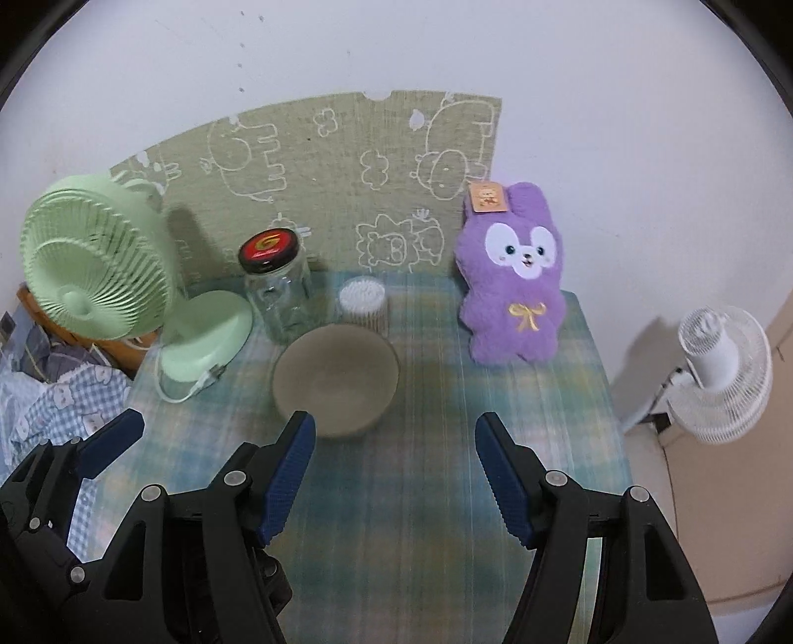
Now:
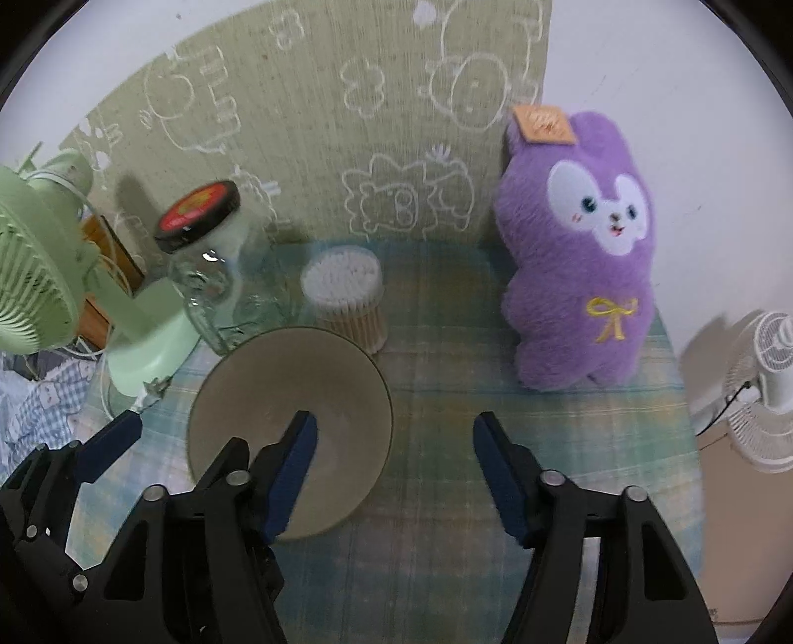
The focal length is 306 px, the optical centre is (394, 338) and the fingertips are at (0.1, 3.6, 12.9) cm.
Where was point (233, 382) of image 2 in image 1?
[298, 356]
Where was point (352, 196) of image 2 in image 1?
[362, 241]
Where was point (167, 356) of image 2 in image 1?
[222, 349]
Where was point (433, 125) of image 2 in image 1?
[417, 196]
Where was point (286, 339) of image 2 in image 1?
[336, 331]
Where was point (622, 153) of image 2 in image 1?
[540, 211]
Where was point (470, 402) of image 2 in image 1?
[442, 372]
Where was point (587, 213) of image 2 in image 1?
[509, 255]
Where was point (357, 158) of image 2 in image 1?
[367, 215]
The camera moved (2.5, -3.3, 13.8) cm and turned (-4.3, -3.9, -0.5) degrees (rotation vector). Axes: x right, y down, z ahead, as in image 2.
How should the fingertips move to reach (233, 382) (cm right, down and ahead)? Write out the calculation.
In image 1: (298, 356)
Lens distortion: too large to triangulate
Depth by eye ≈ 17.3 cm
Right of the camera ≈ -10.1 cm
Down from the camera ≈ 2.7 cm
Offset = (right, down, depth) − fingertips = (-10.1, 2.7, 17.3) − (0.1, 3.6, 12.9) = (-10.2, -0.9, 4.4) cm
Between the fingers? no
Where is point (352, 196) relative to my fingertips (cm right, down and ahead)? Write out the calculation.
In image 1: (362, 241)
Lens distortion: too large to triangulate
Depth by eye ≈ 27.2 cm
Right of the camera ≈ -4.1 cm
Down from the camera ≈ -13.8 cm
Offset = (right, down, depth) − fingertips = (-4.1, -13.8, 27.2) − (0.1, 3.6, 12.9) = (-4.2, -17.4, 14.3) cm
Between the fingers? no
